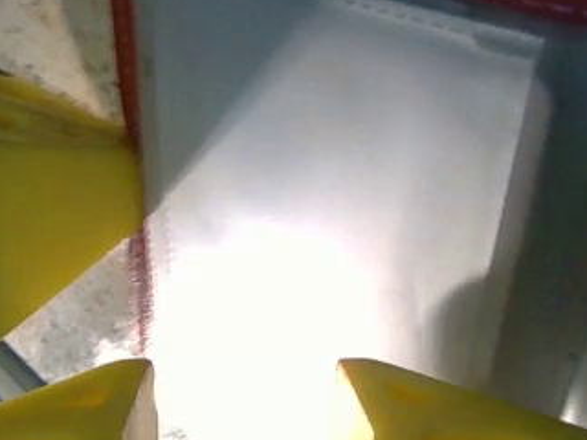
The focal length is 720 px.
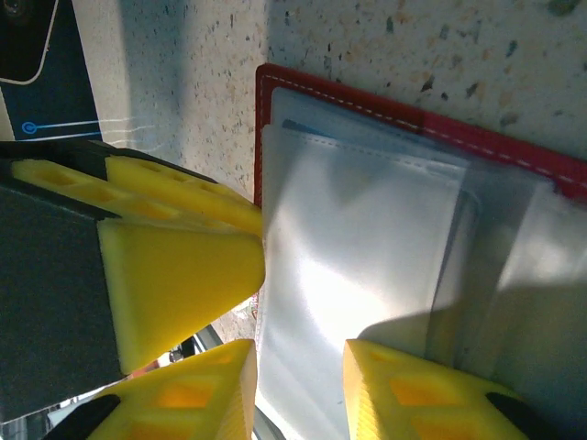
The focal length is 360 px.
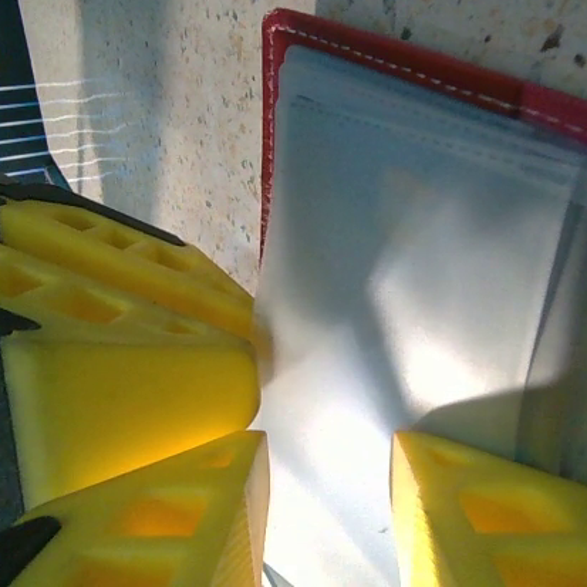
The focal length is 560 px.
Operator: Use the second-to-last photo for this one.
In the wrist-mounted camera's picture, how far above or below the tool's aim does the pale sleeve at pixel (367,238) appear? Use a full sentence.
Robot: In the end effector frame, the vertical misalignment between the approach axis and the pale sleeve at pixel (367,238) is 0.033 m up.
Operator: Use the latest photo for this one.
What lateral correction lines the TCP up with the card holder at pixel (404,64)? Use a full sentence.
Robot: Seen from the wrist camera, the card holder at pixel (404,64) is offset from the fingertips by 0.010 m to the right.
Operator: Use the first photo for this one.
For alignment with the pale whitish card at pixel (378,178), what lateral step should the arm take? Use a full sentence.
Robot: Taken left-right from the claw, the pale whitish card at pixel (378,178) is located 0.016 m to the right.
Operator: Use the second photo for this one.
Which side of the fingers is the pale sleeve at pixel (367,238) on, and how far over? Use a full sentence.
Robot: The left-right offset of the pale sleeve at pixel (367,238) with respect to the end effector is 0.015 m to the right.
